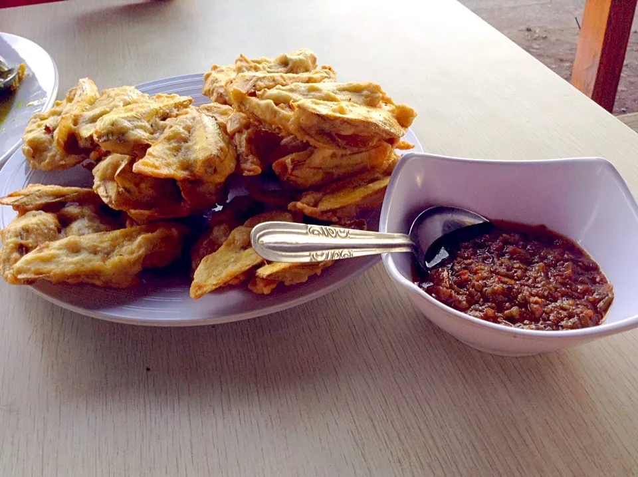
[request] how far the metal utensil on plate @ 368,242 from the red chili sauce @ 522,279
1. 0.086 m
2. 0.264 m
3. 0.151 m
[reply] 1. 0.086 m
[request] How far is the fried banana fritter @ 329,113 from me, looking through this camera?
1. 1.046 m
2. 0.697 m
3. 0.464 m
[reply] 3. 0.464 m
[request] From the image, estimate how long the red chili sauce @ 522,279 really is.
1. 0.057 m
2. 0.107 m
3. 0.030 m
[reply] 2. 0.107 m
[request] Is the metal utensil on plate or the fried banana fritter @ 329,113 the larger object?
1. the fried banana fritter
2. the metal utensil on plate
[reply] 2. the metal utensil on plate
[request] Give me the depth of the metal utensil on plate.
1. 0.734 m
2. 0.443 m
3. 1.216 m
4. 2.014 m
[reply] 2. 0.443 m
